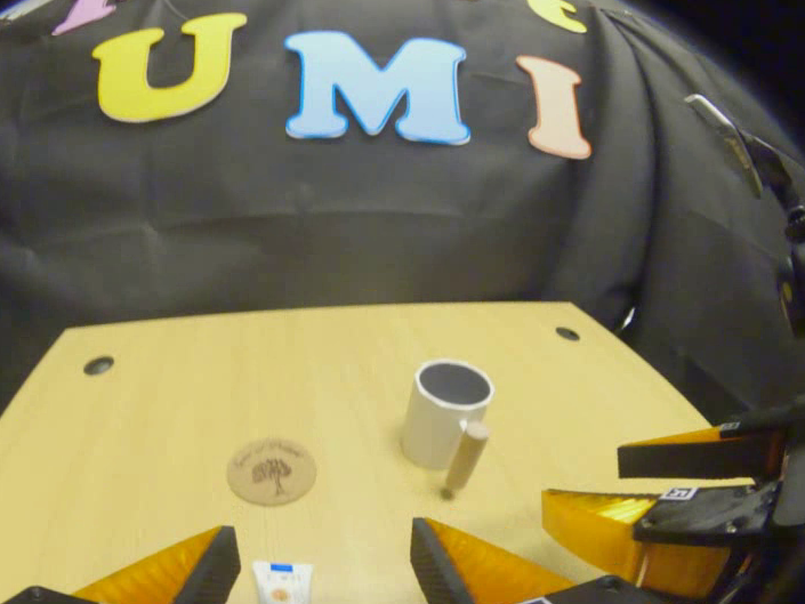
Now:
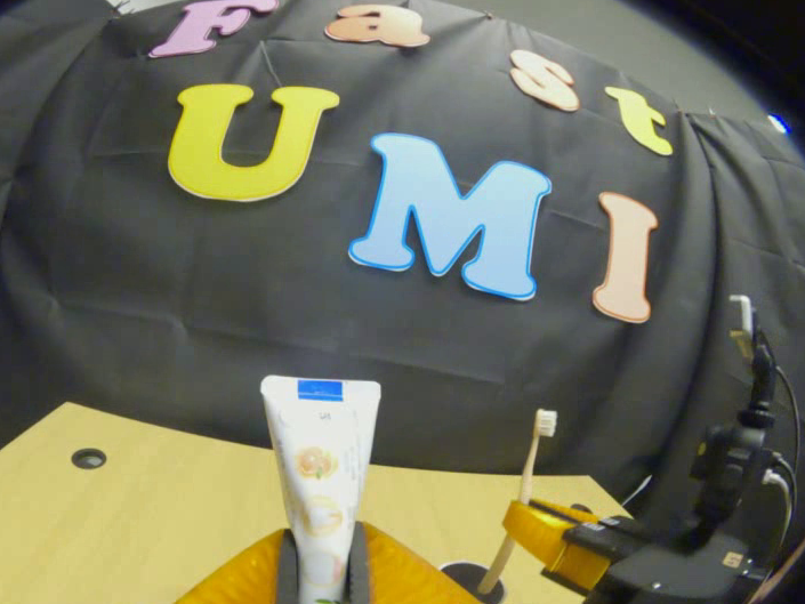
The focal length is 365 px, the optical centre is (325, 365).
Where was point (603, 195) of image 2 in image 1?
[520, 58]
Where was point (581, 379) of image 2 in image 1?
[539, 206]
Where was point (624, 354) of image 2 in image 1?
[576, 186]
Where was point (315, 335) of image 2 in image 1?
[273, 207]
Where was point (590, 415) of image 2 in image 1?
[558, 241]
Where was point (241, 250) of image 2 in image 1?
[186, 151]
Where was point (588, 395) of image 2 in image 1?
[551, 221]
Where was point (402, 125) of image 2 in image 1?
[311, 26]
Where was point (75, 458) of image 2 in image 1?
[87, 369]
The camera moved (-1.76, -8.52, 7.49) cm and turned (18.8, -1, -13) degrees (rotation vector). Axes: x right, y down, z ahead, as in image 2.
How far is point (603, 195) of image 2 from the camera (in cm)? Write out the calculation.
Match in image 1: (520, 58)
Lens distortion: too large to triangulate
Depth by eye ≈ 64.9 cm
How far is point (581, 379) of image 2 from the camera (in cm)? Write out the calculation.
Match in image 1: (539, 206)
Lens distortion: too large to triangulate
Depth by eye ≈ 82.4 cm
